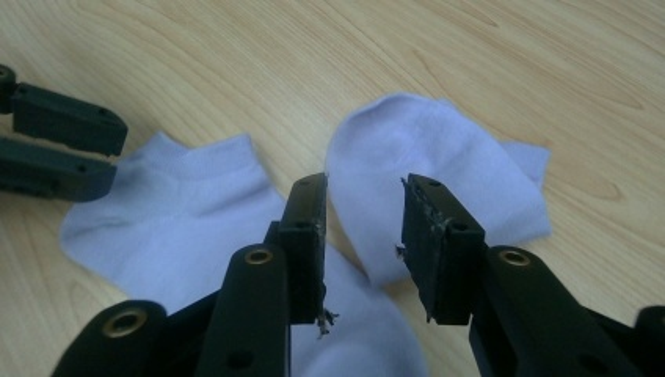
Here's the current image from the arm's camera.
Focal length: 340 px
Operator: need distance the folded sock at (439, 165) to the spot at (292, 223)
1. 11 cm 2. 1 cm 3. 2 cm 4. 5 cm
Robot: 1
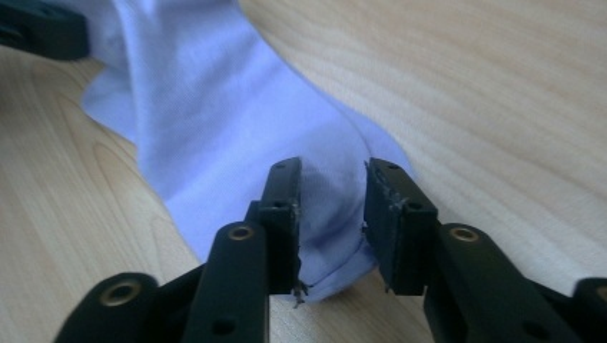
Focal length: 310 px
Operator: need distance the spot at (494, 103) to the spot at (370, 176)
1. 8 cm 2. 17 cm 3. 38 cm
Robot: 1
